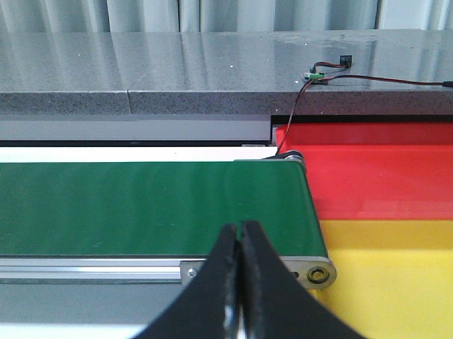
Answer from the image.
### To centre the red tray near (383,170) in the photo, should the camera be panned right or left?
right

### To get the yellow tray near (406,283) centred in the shot as soon as possible, should the camera turn left or right?
right

